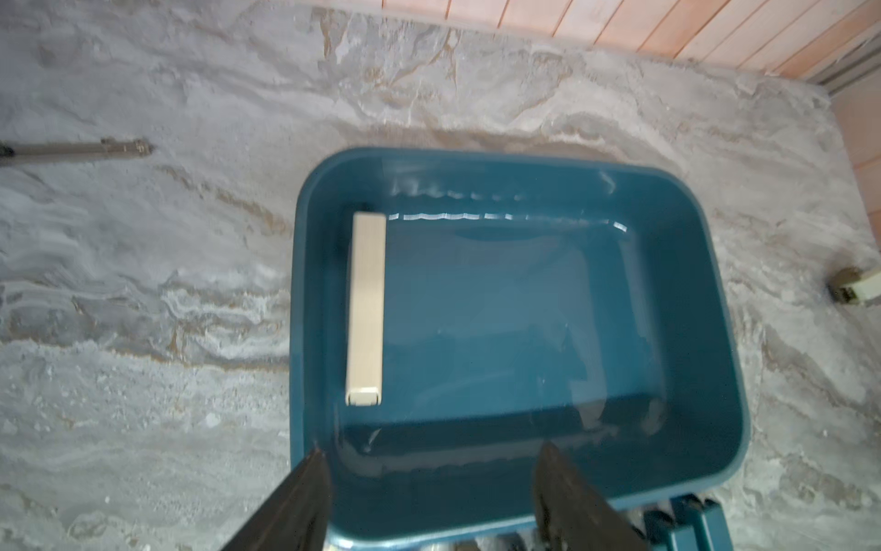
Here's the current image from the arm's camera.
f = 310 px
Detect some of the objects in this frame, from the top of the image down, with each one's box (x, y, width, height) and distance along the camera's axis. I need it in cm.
- beige rectangular block: [704, 0, 114, 67]; 40.2 cm
- beige rectangular block: [676, 0, 89, 61]; 41.4 cm
- teal plastic part: [290, 148, 459, 400]; 30.4 cm
- beige rectangular block: [346, 212, 40, 194]; 22.8 cm
- teal plastic part: [671, 495, 63, 56]; 26.7 cm

